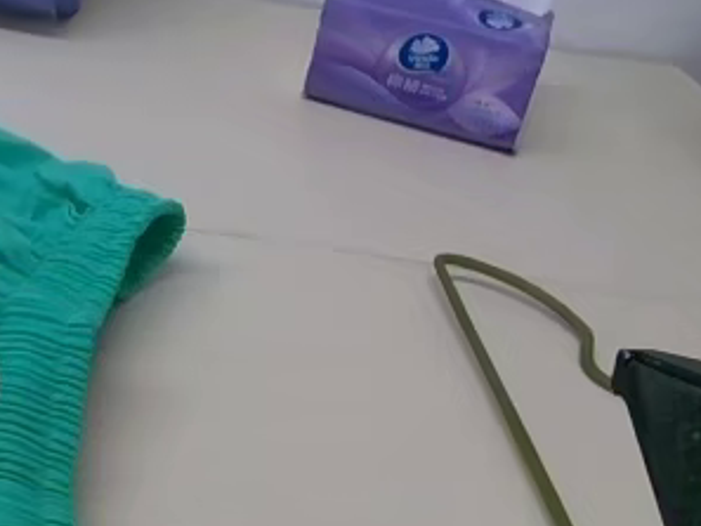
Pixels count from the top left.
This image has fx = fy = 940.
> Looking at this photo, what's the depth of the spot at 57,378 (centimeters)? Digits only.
22.6
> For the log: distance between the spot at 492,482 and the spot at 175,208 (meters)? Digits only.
0.130
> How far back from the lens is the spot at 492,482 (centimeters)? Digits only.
26.6
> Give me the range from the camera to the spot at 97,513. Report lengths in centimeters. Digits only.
21.9
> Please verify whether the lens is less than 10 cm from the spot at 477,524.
no
